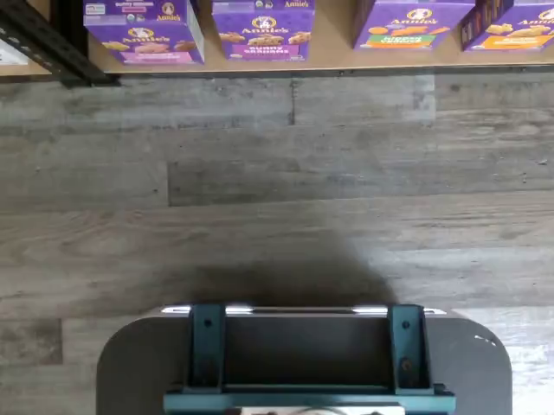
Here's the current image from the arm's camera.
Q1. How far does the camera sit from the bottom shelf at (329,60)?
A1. 907 millimeters

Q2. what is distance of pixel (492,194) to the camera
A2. 971 millimeters

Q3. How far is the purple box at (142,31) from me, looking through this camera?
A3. 728 millimeters

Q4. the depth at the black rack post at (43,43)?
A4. 768 millimeters

